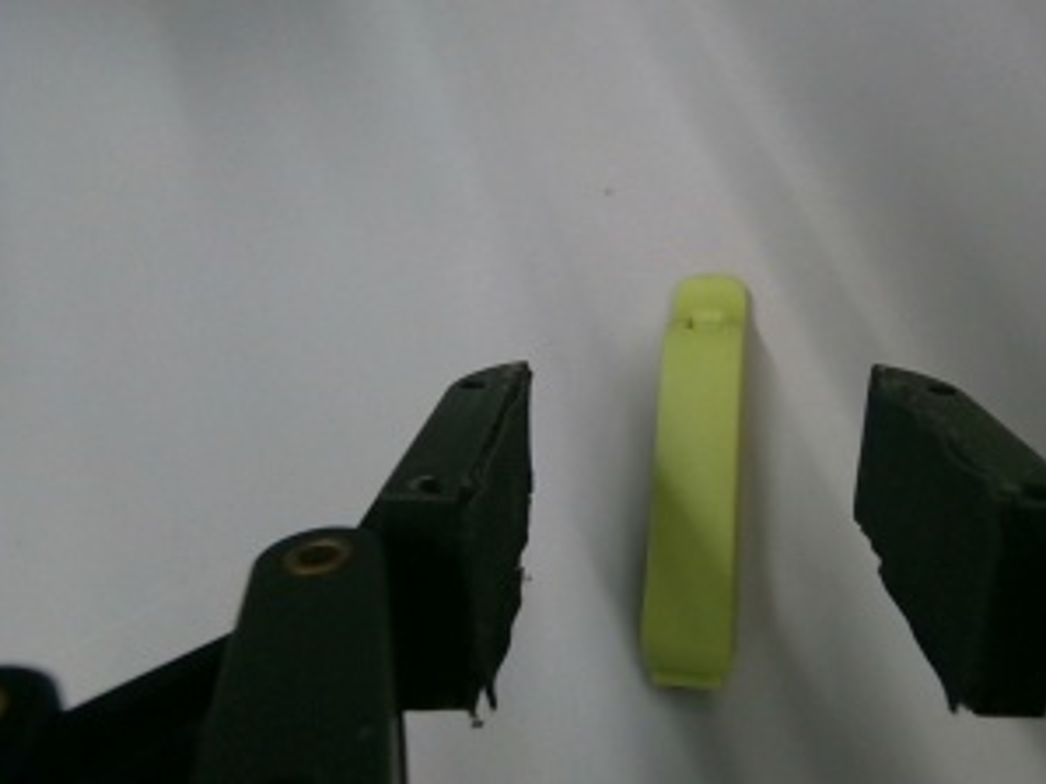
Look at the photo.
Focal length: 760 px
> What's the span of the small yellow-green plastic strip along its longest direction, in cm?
6.9
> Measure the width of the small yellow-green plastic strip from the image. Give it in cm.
1.4
